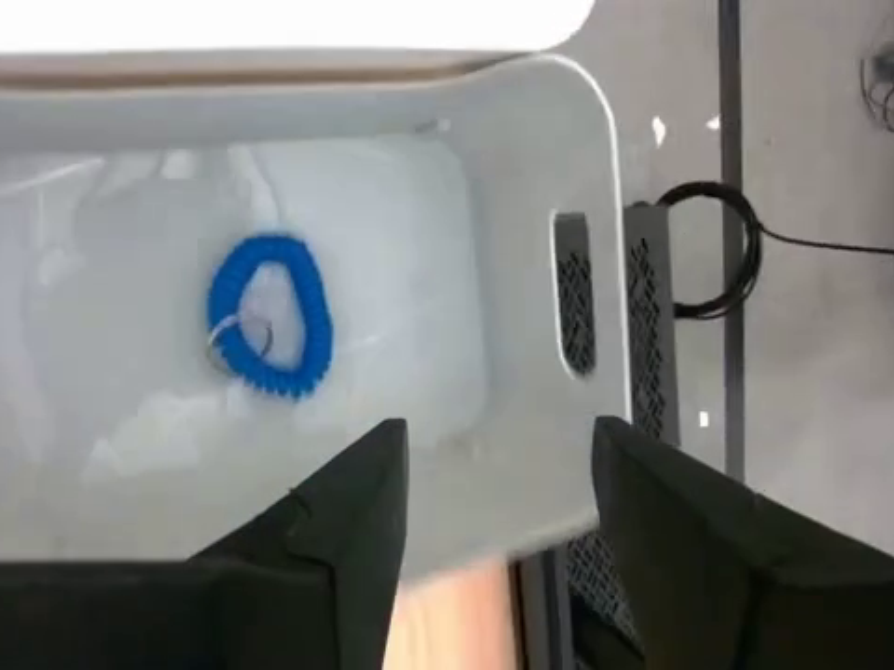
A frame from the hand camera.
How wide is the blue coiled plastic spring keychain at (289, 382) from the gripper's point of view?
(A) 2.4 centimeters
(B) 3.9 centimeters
(B) 3.9 centimeters
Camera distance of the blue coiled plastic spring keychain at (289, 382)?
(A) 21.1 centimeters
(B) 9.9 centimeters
(A) 21.1 centimeters
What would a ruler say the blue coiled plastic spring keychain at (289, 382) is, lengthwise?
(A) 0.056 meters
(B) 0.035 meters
(A) 0.056 meters
